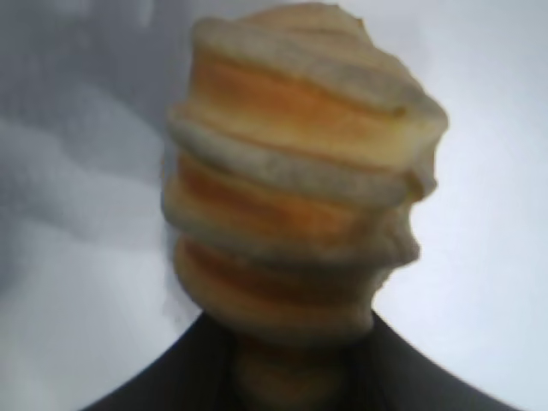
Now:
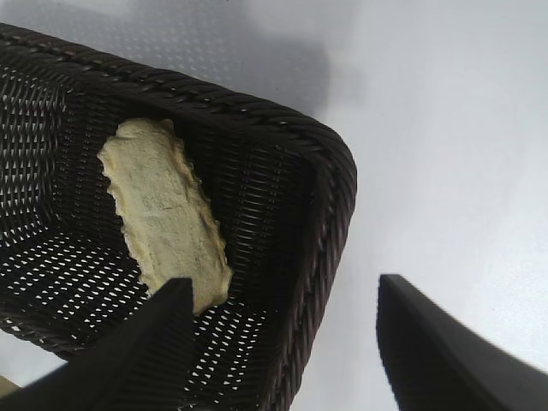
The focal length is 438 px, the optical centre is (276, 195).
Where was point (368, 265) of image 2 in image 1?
[105, 223]
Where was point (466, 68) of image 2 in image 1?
out of view
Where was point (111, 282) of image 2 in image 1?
out of view
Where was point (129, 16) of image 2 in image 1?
out of view
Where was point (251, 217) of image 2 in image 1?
out of view
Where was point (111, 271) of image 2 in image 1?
out of view
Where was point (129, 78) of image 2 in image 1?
out of view
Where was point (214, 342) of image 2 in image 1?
out of view
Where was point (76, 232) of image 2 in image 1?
out of view
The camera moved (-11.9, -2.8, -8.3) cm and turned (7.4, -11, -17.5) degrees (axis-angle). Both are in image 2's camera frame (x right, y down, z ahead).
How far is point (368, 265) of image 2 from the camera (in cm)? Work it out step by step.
Same point in image 1: (105, 223)
Lens distortion: small
With the camera's turn undone = (105, 223) rotated by (-7.4, 11, 17.5) degrees = (185, 238)
Parallax in x = 185 − 368 = -183 px
Pixels from centre = 185 − 276 = -91 px
Depth = (focal length × move right − pixels from centre × move ahead) ÷ parallax = (438 × (-11.9) − (-91) × (-8.3)) ÷ (-183) = (-5212.2 − 755.3) ÷ (-183) = -5967.5 ÷ (-183) = 32.6 cm
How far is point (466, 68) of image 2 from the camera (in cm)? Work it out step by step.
Same point in image 1: out of view, so can't triangulate
Depth ≈ 30.1 cm
